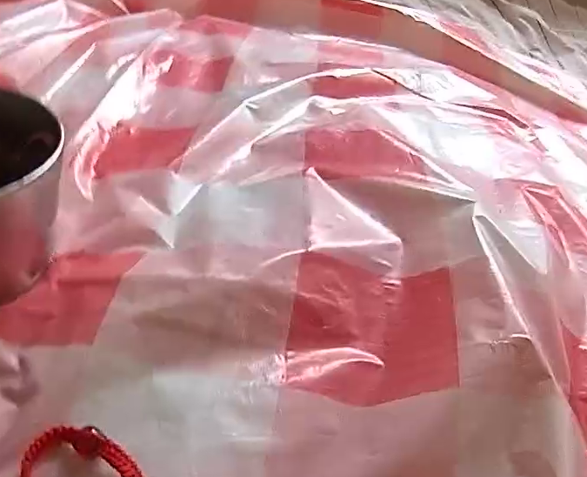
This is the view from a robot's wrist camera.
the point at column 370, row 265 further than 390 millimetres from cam no
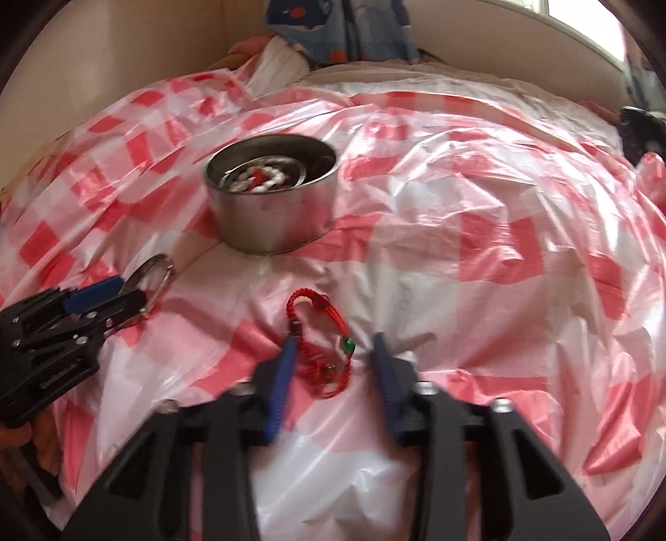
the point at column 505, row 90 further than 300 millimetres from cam yes
